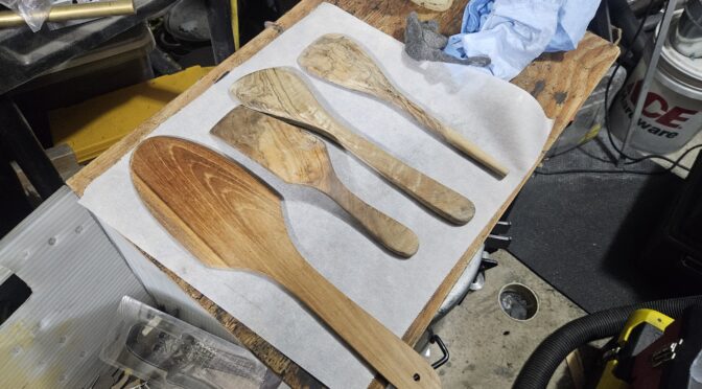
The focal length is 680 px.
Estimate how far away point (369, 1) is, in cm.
91.9
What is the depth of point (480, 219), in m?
0.746
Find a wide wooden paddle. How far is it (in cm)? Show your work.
Pixel: (318, 120)
Edge pixels: (244, 76), (472, 216)
Apparent size = sqrt((472 - 244)**2 + (216 - 76)**2) = 268 px
Real size ~ 31.0 cm
Depth = focal length * real size / apparent size = 680 * 31.0 / 268 = 78.7 cm
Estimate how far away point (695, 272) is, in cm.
112.7
